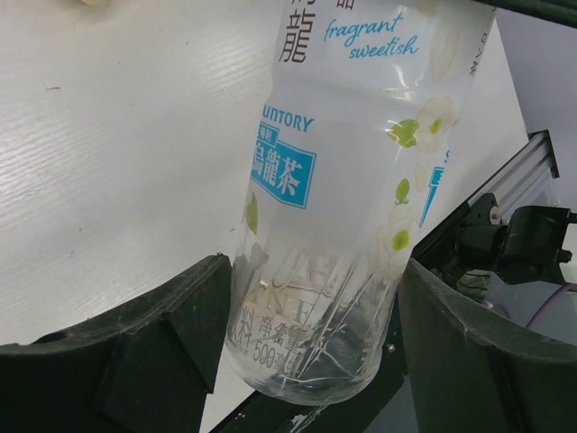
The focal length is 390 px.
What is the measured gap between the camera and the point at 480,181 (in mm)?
561

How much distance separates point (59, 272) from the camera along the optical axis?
29.8 cm

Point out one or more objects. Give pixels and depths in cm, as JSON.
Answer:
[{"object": "bottle", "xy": [336, 207], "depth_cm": 11.1}]

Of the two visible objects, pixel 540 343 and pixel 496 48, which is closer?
pixel 540 343

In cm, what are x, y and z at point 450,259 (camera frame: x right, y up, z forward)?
(22.2, -5.9, 51.6)

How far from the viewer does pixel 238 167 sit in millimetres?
367

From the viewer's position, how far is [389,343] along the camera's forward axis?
461 millimetres

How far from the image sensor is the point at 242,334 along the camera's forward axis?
13.0 centimetres

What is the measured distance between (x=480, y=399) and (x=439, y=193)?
0.485 meters

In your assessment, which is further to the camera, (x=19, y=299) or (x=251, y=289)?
(x=19, y=299)

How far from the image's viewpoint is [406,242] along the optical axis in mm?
120

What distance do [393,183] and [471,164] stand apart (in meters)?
0.502

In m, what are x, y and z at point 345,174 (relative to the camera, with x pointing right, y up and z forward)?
(0.016, 0.012, 0.108)

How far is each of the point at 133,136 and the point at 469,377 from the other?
0.312m

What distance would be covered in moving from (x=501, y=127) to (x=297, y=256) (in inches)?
23.52

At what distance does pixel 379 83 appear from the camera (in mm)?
99

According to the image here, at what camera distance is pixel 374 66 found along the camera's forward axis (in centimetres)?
9.8
